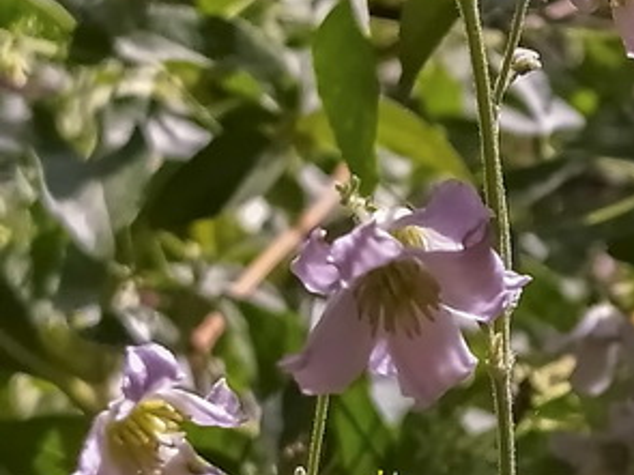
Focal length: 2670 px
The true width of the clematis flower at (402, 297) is 0.031 m.
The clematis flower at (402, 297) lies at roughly 0.332 m from the camera.
